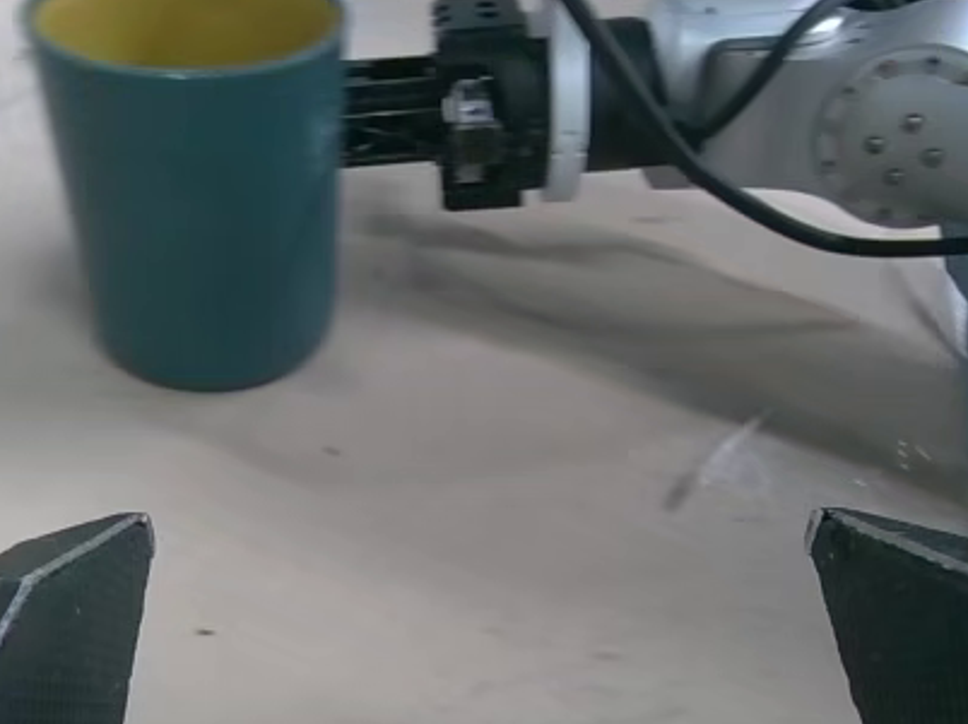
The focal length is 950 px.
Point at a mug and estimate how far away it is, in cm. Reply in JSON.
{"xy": [196, 174], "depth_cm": 23.1}
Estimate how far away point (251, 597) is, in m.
0.216
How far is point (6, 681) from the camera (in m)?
0.068
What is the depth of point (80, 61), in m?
0.213
